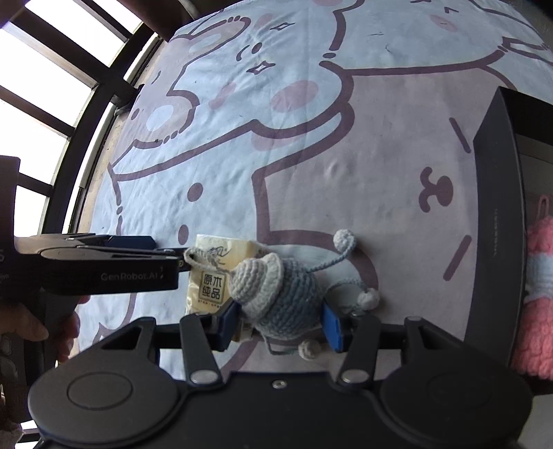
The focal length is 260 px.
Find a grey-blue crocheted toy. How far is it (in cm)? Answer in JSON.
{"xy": [279, 295], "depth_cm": 12.4}
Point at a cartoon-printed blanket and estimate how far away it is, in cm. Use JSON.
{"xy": [283, 123], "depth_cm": 22.0}
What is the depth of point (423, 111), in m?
0.175
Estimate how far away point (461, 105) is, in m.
0.162
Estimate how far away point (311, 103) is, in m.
0.214
